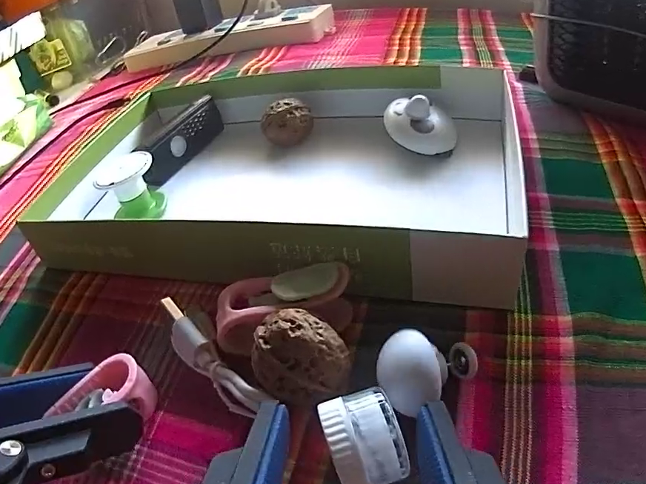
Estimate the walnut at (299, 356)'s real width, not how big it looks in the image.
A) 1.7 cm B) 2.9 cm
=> B)
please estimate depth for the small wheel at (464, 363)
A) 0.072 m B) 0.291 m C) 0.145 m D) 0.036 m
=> C)
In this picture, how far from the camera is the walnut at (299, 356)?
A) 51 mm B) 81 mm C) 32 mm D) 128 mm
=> D)
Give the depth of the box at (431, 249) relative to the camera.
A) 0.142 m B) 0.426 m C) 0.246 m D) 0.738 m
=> A)
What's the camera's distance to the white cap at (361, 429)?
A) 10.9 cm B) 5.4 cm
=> A)
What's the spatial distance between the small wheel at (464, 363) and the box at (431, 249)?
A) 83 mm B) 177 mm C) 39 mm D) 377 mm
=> C)
